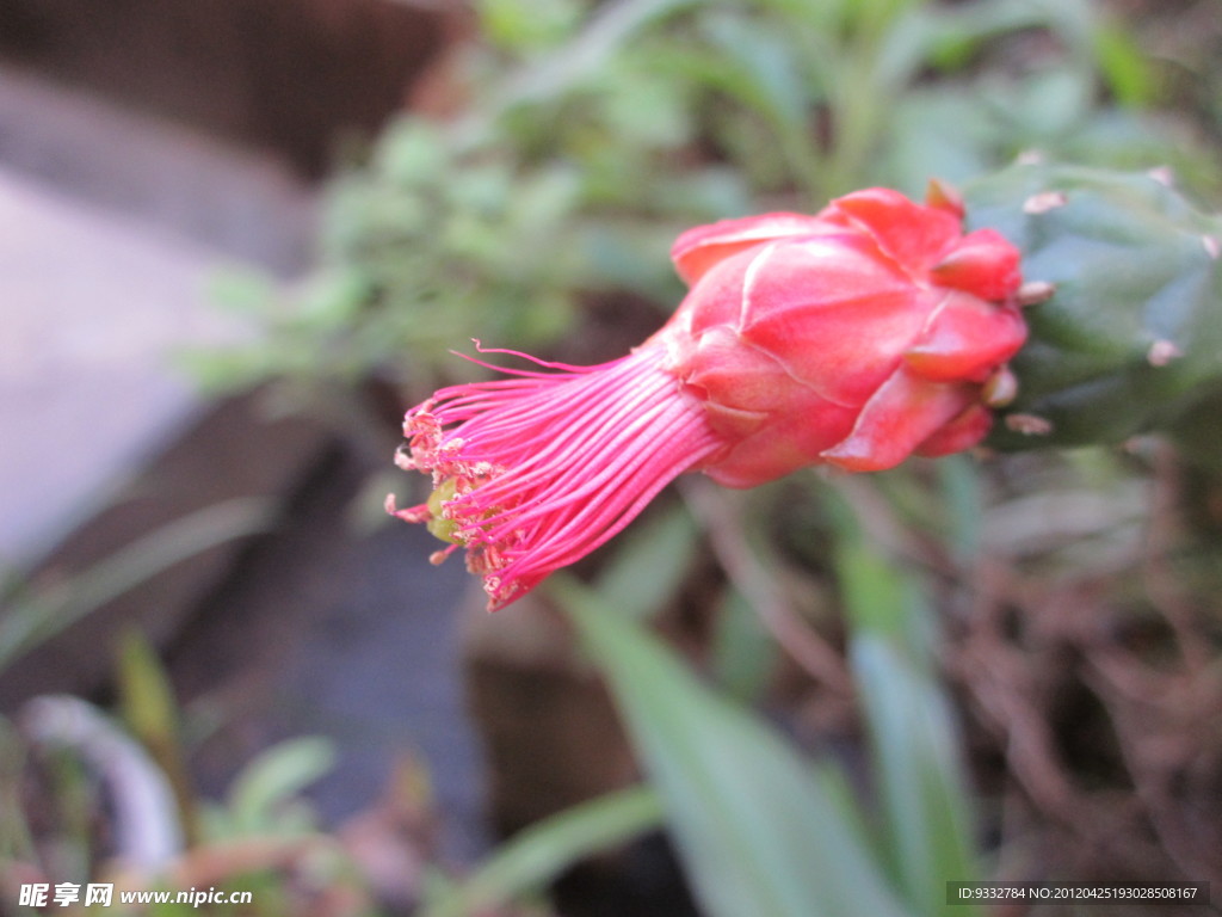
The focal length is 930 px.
distance the flower tube at column 729, row 385 and the point at column 1109, row 194
Give it in millimeters. Number only.
Answer: 38
please estimate depth for the point at column 1109, row 194
Give it in millimeters. Number only.
Answer: 78
The point at column 895, row 225: less than 30 mm from camera?
Answer: nope
